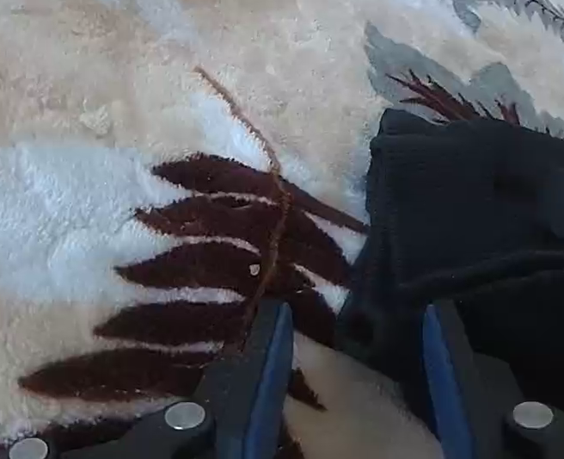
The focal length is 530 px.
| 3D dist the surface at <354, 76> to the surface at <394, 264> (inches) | 3 |
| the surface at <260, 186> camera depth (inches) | 6 |
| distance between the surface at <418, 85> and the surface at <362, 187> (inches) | 3 |
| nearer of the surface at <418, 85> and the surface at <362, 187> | surface at <362, 187> |
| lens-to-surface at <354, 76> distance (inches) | 7 |
